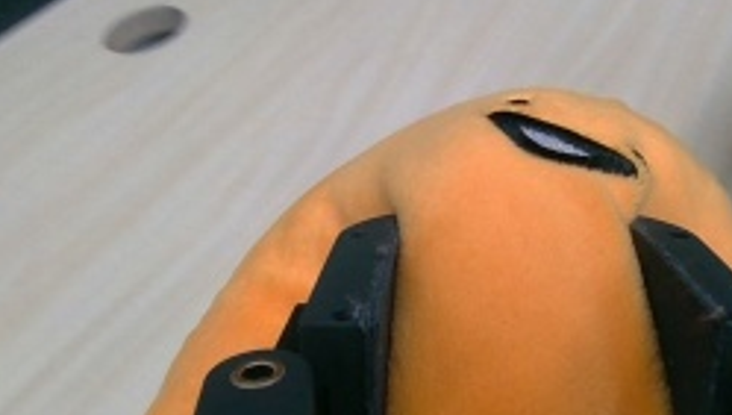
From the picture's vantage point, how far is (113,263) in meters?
0.288

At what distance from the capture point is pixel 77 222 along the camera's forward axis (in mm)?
309

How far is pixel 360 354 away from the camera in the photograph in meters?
0.073

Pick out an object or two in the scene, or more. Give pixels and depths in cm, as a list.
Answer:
- desk (127,210): 30.8 cm
- orange plush (515,313): 8.5 cm

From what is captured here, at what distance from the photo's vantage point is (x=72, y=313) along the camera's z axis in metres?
0.274

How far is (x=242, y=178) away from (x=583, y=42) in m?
0.186

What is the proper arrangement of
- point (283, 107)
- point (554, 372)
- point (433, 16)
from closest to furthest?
point (554, 372) < point (283, 107) < point (433, 16)

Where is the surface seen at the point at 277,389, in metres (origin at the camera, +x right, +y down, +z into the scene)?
(-0.009, 0.018, 0.066)

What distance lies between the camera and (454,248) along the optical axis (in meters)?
0.092

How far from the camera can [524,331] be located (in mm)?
84

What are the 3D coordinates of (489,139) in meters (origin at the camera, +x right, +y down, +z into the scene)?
(0.022, -0.012, 0.113)

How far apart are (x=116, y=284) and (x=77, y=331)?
2.3 centimetres

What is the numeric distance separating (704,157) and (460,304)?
8.65 inches

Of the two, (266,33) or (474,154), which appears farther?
(266,33)

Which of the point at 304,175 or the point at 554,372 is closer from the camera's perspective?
the point at 554,372

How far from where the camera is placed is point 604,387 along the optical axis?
80mm

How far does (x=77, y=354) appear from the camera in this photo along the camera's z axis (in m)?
0.260

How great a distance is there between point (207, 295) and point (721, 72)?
0.257 meters
